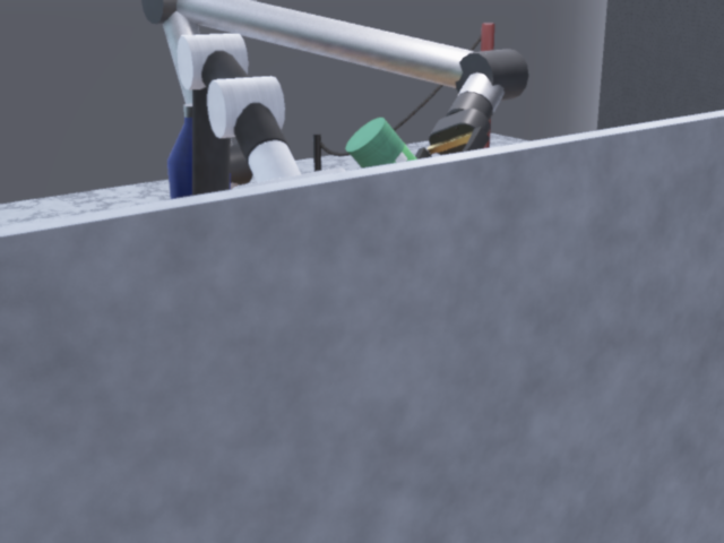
farther of pixel <648, 272> and pixel <484, 45>:
pixel <484, 45>
line length pixel <184, 135> to pixel <333, 361>:
0.661 meters
pixel <207, 84> vs pixel <184, 135> nearer:
pixel <207, 84>
